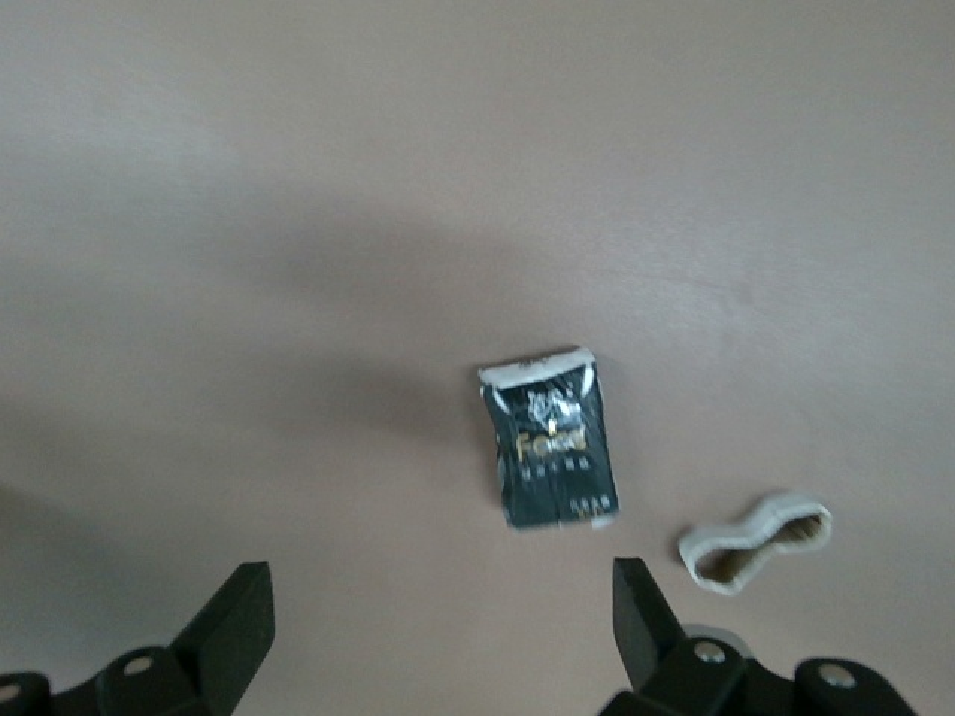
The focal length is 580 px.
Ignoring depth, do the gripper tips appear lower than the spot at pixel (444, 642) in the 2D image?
No.
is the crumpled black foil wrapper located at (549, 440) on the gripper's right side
Yes
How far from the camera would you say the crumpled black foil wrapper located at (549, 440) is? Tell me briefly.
Maybe 24.7 cm.
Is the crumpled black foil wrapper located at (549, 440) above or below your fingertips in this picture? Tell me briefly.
The crumpled black foil wrapper located at (549, 440) appears above the fingertips in the picture.
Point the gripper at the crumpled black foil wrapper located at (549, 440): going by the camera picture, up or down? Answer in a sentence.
Shift up.
